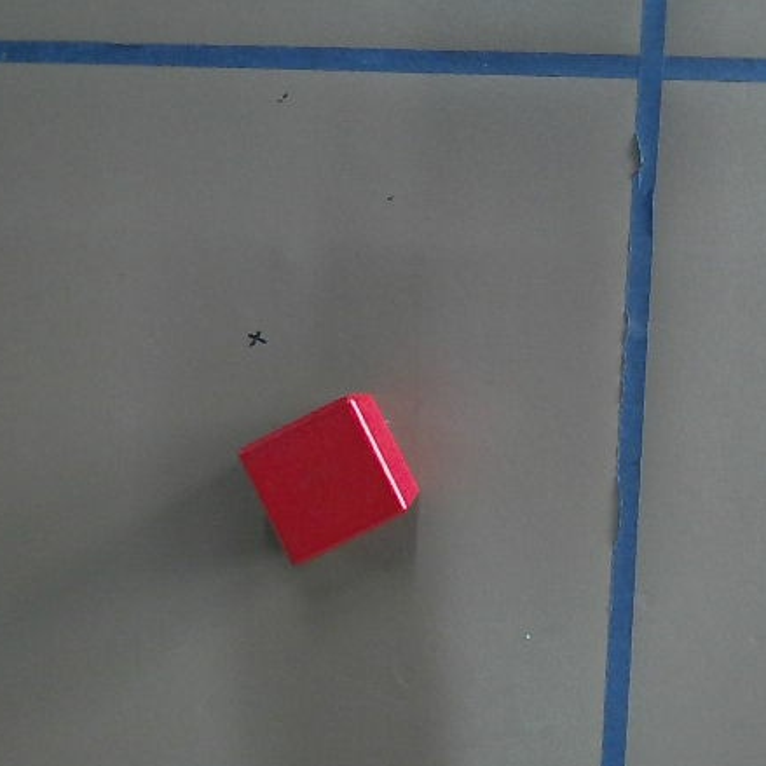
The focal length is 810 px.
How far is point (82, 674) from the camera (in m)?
0.360
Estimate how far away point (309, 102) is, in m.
0.351
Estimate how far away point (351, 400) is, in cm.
30.4
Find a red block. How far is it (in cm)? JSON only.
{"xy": [332, 475], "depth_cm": 30.3}
